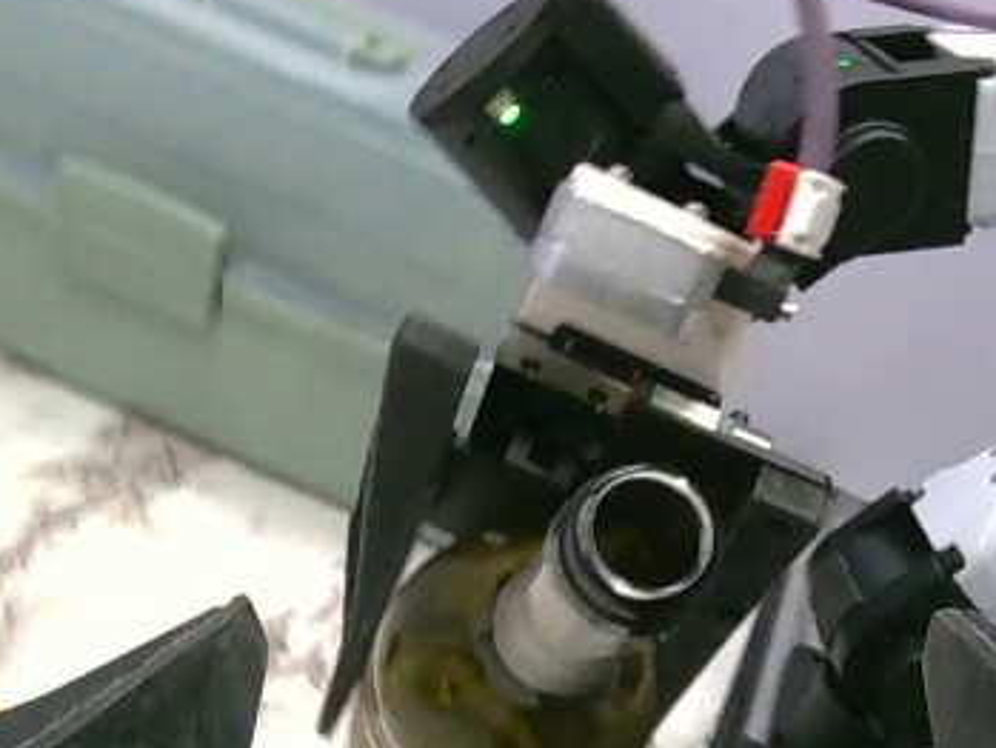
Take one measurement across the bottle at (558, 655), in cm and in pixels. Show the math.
True size ≈ 7.0 cm
Opposite edges: (391, 599), (653, 688)
Apparent size = √((653 - 391)² + (688 - 599)²) = 277 px
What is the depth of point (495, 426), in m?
0.334
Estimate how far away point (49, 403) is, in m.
0.595
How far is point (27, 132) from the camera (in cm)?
54.7
